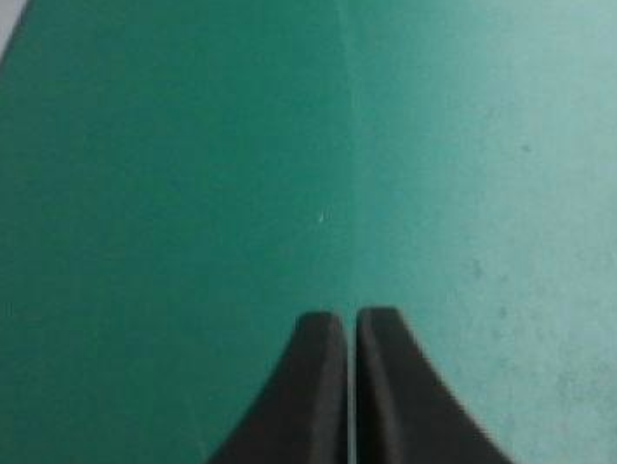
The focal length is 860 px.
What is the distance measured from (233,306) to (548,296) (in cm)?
12.6

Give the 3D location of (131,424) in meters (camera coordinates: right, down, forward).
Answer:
(-0.066, 0.071, 0.333)

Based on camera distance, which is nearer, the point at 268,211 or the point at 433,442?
the point at 433,442

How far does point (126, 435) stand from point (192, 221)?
8.8cm

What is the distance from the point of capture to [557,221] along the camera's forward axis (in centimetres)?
35.8

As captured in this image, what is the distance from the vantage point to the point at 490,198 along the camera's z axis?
1.193 ft

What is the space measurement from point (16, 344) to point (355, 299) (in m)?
0.134

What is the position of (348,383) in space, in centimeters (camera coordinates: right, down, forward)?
(0.5, 1.8, 10.4)

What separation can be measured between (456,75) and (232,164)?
111 mm

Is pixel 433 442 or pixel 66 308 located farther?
pixel 66 308

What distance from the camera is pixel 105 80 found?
0.399 metres

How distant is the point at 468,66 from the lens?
1.286ft

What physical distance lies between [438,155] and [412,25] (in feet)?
0.239

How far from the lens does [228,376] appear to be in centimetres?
33.8

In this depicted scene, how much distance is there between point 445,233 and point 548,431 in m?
0.086

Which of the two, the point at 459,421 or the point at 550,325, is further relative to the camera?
the point at 550,325

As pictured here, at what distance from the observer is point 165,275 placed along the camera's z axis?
0.356 meters

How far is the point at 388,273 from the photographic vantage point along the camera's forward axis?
35.2 cm

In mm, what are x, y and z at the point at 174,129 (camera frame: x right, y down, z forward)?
(-60, -46, 385)

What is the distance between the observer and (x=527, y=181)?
0.366m

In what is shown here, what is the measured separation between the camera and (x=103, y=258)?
36.1 centimetres
